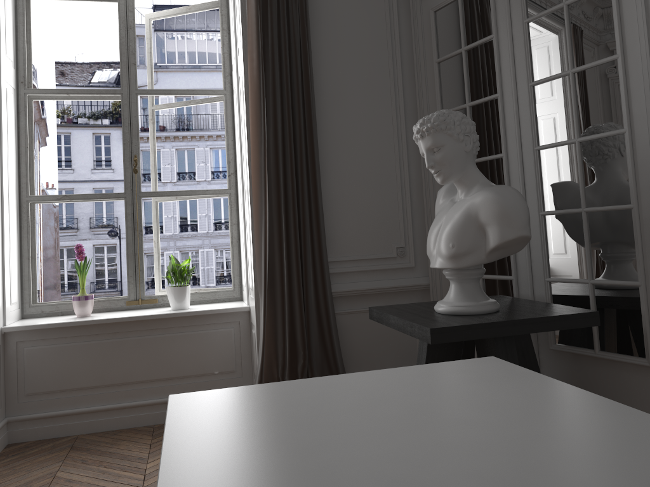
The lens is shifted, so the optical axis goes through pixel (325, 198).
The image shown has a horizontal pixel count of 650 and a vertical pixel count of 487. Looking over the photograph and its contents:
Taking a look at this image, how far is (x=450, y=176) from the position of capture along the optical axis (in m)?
2.48

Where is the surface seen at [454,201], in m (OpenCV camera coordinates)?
(0.60, 0.02, 2.60)

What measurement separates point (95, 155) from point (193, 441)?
20.0 ft

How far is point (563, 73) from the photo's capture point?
2.71 metres

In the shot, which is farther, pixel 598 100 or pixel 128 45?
pixel 128 45

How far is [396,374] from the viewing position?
147 centimetres

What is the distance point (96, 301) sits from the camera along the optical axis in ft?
12.5

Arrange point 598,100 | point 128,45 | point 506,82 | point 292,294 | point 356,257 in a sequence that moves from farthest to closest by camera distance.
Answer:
1. point 128,45
2. point 356,257
3. point 292,294
4. point 506,82
5. point 598,100

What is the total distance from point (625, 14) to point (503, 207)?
1.03m

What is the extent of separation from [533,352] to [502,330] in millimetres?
510

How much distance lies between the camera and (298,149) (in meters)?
3.40

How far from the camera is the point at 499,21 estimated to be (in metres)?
3.07

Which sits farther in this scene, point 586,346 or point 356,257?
point 356,257

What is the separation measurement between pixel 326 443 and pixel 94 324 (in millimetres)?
2905

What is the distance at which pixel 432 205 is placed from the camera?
11.7 ft

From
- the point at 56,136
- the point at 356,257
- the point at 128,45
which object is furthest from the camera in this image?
the point at 56,136

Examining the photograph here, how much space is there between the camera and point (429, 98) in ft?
11.8

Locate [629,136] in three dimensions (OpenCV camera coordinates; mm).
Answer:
(1316, -266, 2426)

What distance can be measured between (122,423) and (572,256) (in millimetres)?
2798

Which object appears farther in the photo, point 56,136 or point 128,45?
point 56,136

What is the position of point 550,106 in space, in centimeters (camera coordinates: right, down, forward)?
(112, -46, 280)

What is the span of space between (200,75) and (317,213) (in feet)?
13.7

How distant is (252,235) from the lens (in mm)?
3431
